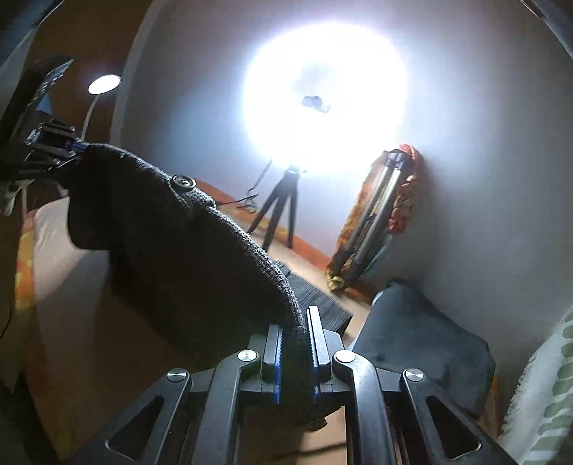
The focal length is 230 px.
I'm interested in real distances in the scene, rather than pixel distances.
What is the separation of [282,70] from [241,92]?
153 millimetres

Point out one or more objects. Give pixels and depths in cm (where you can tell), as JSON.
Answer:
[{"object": "dark cloth", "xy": [419, 339], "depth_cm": 29.3}, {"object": "metal button", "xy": [182, 182]}]

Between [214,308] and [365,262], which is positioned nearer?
[214,308]

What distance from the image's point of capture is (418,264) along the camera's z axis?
458 millimetres

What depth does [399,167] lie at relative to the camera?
1.269ft

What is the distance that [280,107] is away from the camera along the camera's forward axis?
1.786 feet

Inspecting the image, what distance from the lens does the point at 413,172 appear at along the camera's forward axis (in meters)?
0.38

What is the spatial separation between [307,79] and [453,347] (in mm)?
639

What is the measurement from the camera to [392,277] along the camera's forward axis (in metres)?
0.49

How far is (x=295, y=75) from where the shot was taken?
1.623 ft

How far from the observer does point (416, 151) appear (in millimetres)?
388

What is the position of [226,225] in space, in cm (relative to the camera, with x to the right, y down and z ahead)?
(-2.8, -0.3, 10.7)

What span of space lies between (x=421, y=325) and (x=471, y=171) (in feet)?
1.06

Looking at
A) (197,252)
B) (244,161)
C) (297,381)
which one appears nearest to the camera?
(297,381)

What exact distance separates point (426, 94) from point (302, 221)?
43.9cm

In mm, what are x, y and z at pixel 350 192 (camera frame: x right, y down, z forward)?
(144, -92, 509)

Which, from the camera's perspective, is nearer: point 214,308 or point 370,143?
point 214,308

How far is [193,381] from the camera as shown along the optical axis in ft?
0.20
